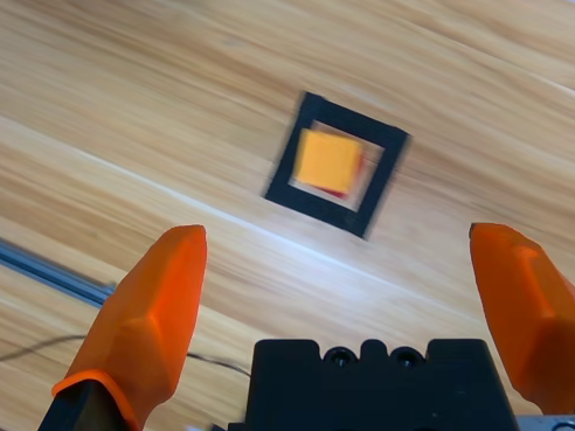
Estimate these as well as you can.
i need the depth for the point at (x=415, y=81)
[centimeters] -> Estimated at 38.8 centimeters.
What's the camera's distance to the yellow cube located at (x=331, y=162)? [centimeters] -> I'd estimate 32.8 centimeters.
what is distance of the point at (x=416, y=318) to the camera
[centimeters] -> Around 41.4 centimeters.
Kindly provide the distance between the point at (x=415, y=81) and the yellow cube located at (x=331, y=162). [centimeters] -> That's roughly 12.7 centimeters.
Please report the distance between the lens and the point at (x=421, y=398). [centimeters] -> Close to 7.1 centimeters.
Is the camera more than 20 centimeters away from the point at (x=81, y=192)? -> Yes.
